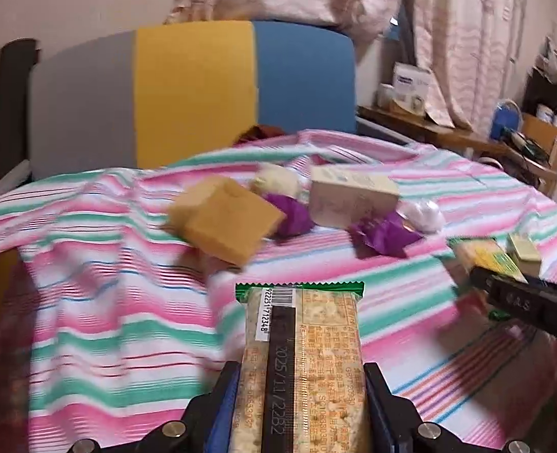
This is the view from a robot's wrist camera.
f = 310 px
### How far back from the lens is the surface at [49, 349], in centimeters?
approx. 16.6 cm

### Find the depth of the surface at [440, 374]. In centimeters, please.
approx. 16.3 cm

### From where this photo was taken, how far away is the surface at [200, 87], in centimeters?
approx. 88.0 cm

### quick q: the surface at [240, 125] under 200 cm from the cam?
yep

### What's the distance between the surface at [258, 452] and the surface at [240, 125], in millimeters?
approx. 969 mm

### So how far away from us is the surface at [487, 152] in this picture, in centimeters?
approx. 118.0 cm

